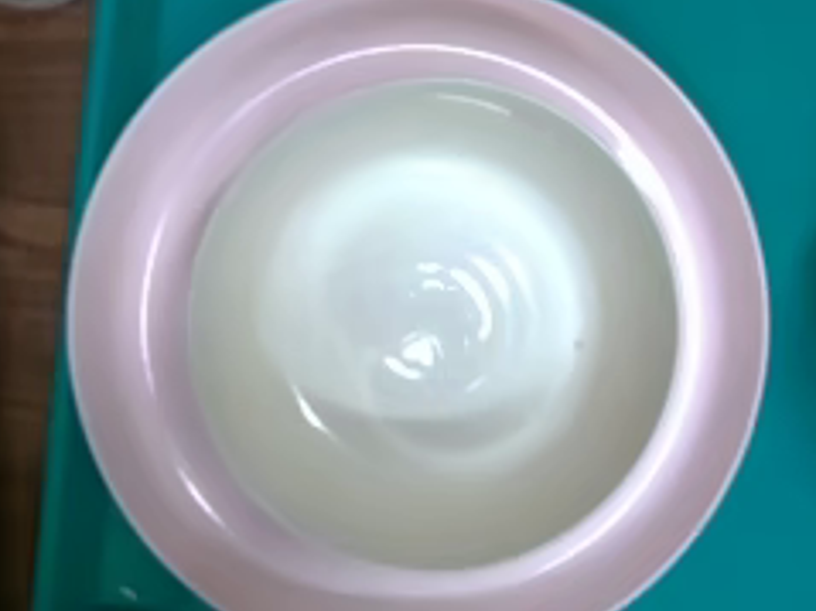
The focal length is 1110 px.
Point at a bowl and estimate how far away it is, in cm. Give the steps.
Location: (418, 336)
Edges: (69, 322), (766, 322)
Apparent size = 766 - 69 = 697 px
Physical size ≈ 18.3 cm
Depth = focal length * physical size / apparent size = 1110 * 18.3 / 697 = 29.1 cm
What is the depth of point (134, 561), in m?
0.31
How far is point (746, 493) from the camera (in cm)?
33.2
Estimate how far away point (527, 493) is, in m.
0.31
